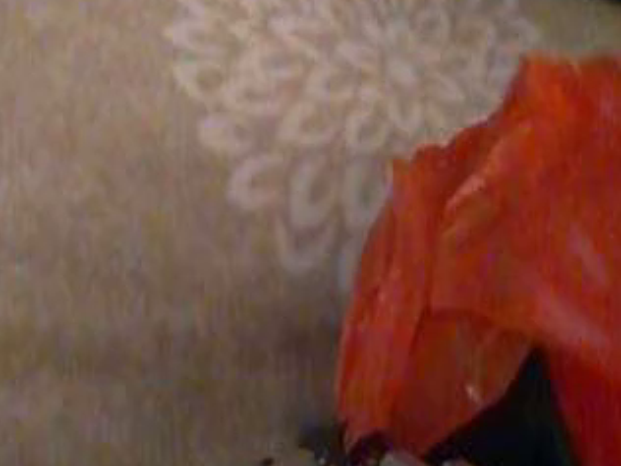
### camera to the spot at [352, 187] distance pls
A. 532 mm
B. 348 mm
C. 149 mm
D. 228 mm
A

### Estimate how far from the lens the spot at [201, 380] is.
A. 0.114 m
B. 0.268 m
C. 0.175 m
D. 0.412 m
D

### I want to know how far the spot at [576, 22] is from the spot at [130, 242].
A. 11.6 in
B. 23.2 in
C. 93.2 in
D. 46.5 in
B

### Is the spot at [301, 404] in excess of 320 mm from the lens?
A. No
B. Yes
B

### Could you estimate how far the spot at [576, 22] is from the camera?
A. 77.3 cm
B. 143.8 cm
A

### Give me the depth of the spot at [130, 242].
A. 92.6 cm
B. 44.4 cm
B

